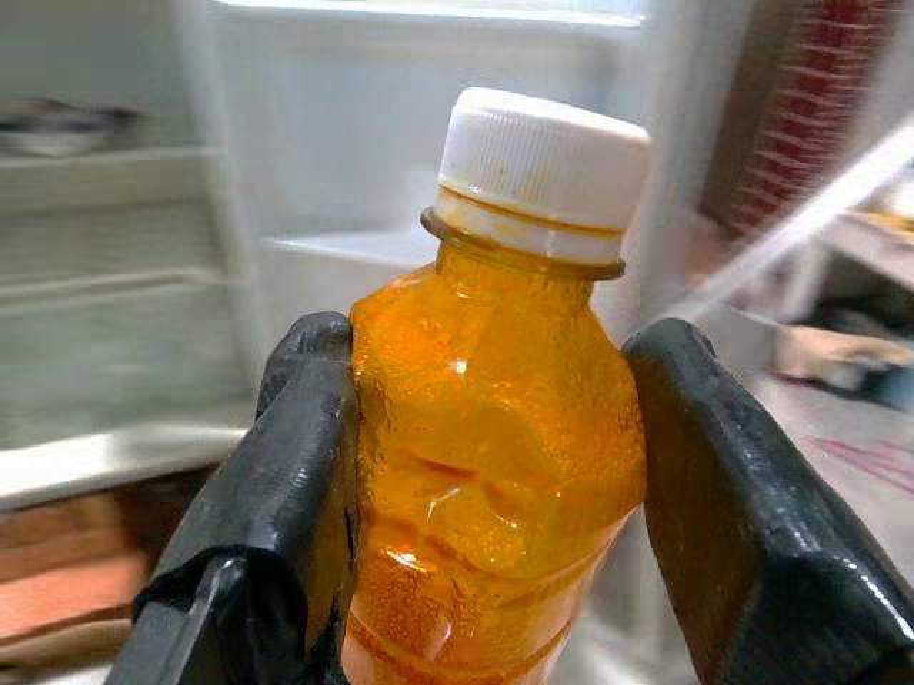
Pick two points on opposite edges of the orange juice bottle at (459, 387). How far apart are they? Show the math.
True size ≈ 4.2 cm
Endpoints: (354, 385), (636, 391)
Apparent size = √((636 − 354)² + (391 − 385)²) = 282 px
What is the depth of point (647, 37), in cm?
38.4
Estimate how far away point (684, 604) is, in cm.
7.6
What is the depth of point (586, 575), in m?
0.089
